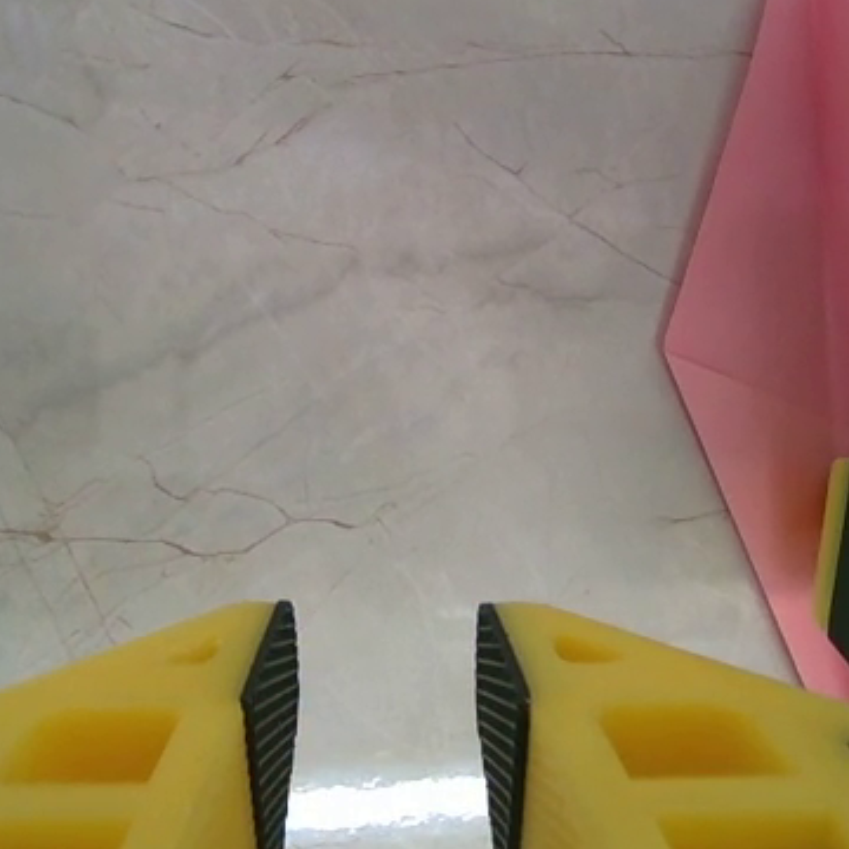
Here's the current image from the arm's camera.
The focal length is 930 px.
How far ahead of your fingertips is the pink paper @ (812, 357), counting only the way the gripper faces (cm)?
Roughly 11.5 cm.

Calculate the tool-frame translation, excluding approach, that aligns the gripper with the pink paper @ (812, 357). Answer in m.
It's 0.099 m to the right and 0.032 m down in the gripper's frame.

